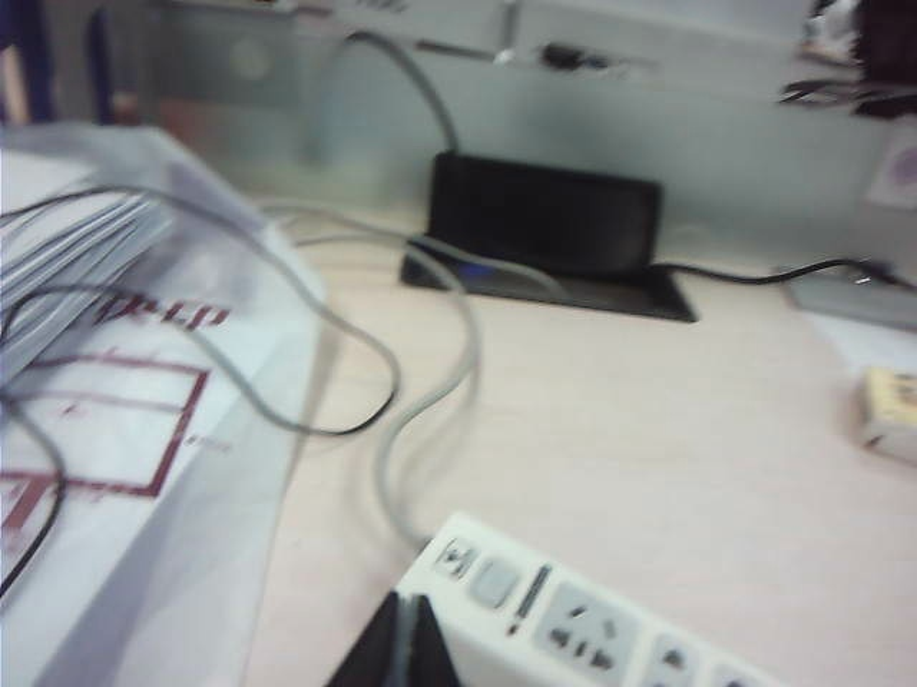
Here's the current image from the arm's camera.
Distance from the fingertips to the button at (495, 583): 17.8 cm.
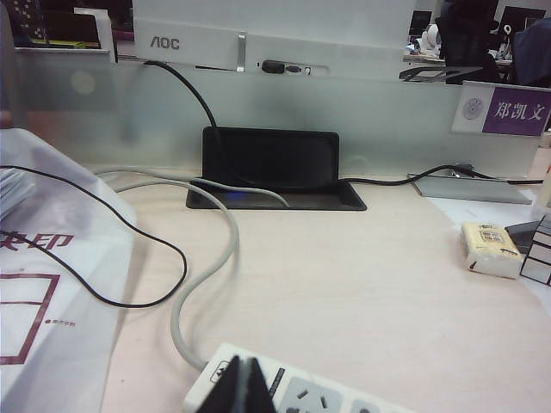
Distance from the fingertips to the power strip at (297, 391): 17.1 cm.
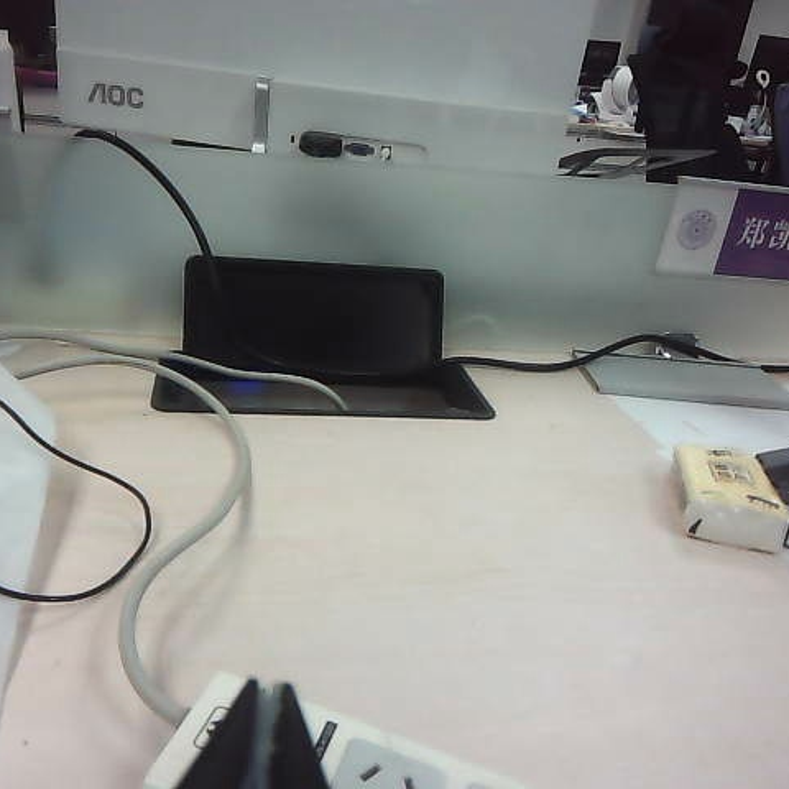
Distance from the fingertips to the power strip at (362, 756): 17.6 cm.
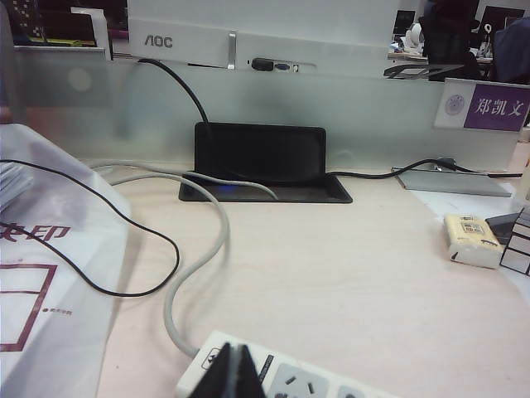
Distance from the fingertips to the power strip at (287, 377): 17.2 cm.
